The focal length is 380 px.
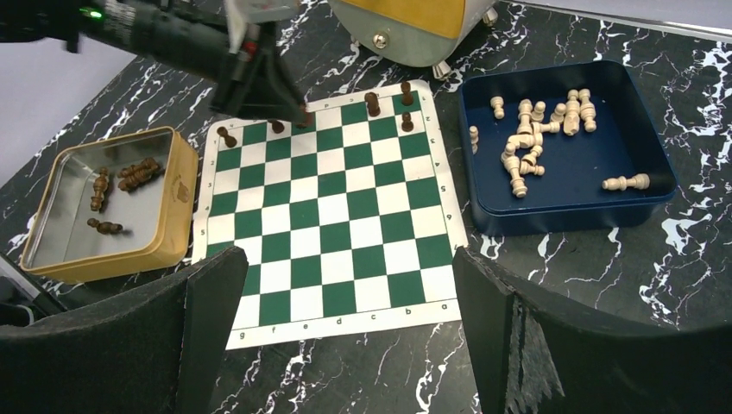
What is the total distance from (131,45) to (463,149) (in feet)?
1.15

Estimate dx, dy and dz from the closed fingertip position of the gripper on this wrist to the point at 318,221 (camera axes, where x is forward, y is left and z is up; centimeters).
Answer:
(30.8, 5.1, 0.5)

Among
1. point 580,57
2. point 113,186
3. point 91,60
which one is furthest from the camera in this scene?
point 91,60

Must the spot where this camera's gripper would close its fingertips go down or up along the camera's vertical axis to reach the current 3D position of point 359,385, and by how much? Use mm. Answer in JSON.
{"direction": "down", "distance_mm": 155}

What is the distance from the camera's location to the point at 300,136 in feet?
1.72

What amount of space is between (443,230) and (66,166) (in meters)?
0.53

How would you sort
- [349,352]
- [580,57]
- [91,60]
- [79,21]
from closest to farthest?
[79,21] < [349,352] < [580,57] < [91,60]

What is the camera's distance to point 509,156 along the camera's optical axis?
0.44 meters

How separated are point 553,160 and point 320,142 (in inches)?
11.57

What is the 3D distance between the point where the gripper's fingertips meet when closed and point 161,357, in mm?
76

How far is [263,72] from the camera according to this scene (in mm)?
335

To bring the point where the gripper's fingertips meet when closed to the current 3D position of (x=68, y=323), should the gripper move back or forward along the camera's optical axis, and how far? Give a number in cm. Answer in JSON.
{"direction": "back", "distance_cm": 7.8}

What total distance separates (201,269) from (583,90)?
0.49m

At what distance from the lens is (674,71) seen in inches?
18.33

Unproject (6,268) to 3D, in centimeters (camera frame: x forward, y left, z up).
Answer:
(51.7, 50.3, -8.1)

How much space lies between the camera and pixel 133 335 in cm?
7.6

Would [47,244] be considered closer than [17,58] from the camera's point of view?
Yes

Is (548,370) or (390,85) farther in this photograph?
(390,85)

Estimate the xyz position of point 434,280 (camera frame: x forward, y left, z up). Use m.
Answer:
(0.400, -0.072, -0.075)

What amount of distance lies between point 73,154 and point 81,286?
18.9 cm

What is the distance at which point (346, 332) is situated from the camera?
0.39 meters

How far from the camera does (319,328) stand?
0.40 m

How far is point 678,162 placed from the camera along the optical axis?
41.1 centimetres

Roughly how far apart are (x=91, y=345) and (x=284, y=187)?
0.43 meters

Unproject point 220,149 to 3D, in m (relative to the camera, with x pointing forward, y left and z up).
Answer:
(0.540, 0.212, 0.089)

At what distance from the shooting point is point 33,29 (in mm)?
257

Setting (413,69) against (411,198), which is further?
(413,69)
